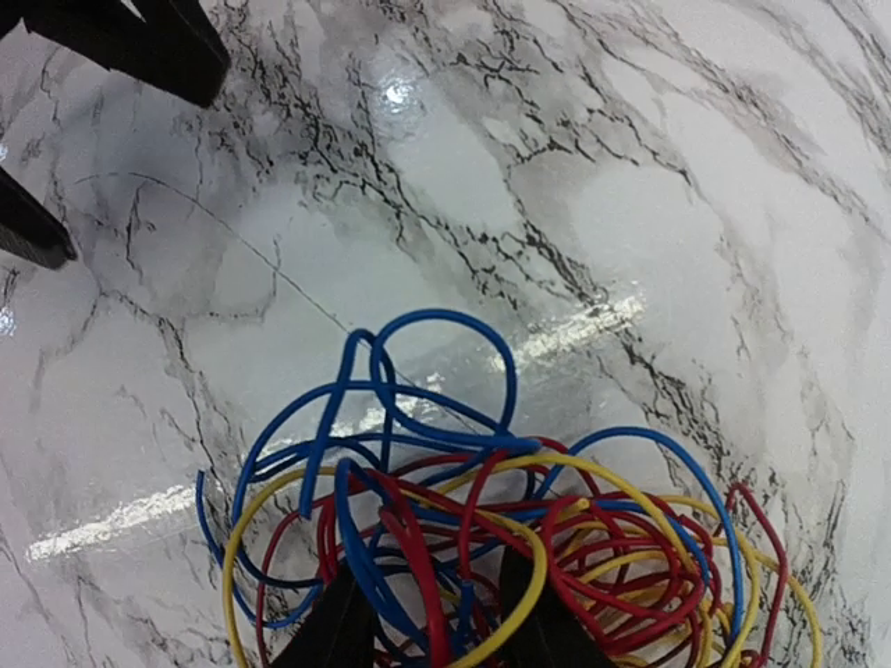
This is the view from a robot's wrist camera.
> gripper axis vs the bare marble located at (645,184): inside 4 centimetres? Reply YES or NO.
NO.
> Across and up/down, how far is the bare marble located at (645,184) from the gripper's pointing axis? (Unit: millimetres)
Right: 59 millimetres, then up: 71 millimetres.
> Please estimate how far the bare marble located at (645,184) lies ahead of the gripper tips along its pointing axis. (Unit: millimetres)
About 67 millimetres.
